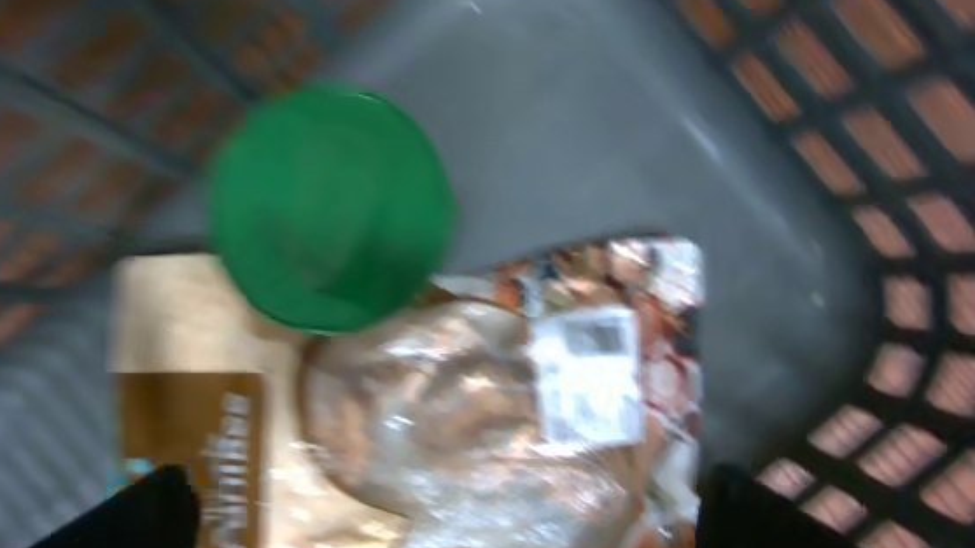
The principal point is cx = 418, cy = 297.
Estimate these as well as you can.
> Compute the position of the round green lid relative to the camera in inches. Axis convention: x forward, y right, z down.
5.9, -0.8, -0.9
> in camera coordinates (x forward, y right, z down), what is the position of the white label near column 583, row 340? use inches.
8.2, 2.4, 0.6
